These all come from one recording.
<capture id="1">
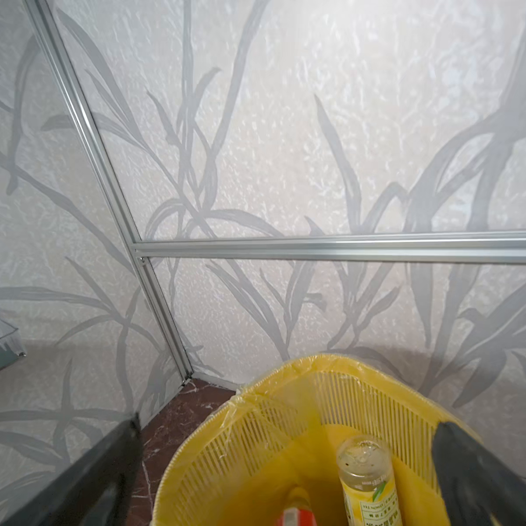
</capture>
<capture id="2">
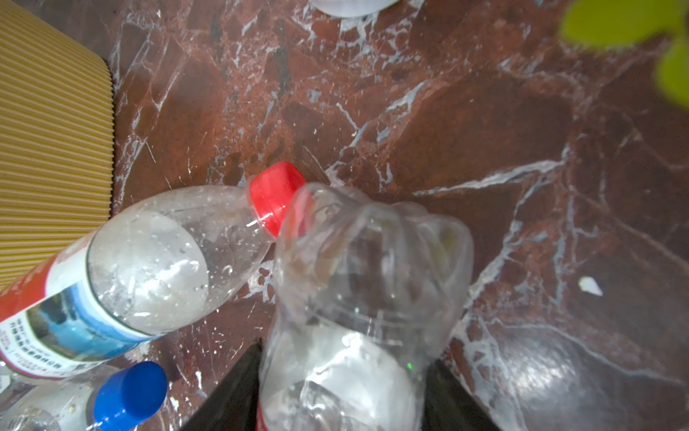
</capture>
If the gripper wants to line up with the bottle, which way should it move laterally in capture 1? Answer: Right.
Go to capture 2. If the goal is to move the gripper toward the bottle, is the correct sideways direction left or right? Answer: Left.
